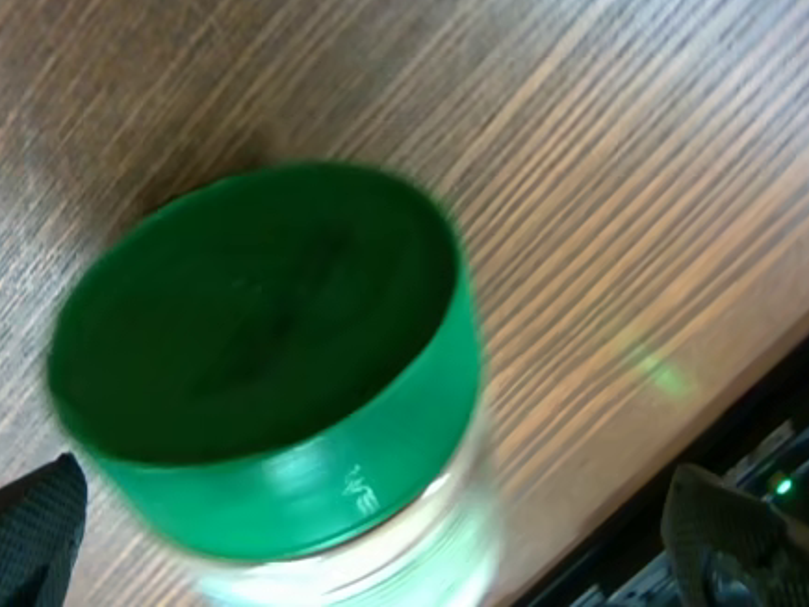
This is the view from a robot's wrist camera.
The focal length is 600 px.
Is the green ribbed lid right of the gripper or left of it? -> Left.
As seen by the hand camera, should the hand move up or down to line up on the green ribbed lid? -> Up.
